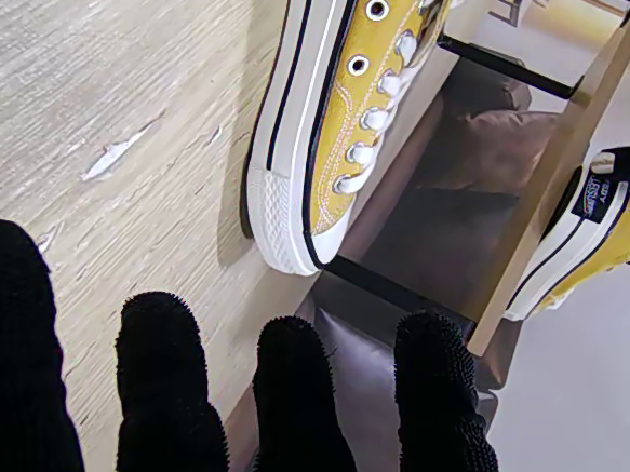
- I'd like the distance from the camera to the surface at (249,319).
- Approx. 0.467 metres.
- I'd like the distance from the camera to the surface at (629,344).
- Approx. 0.638 metres.
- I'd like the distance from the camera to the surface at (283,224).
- Approx. 0.294 metres.
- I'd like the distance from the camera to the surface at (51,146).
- Approx. 0.162 metres.
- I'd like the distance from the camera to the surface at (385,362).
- Approx. 0.594 metres.
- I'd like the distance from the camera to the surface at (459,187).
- Approx. 0.751 metres.
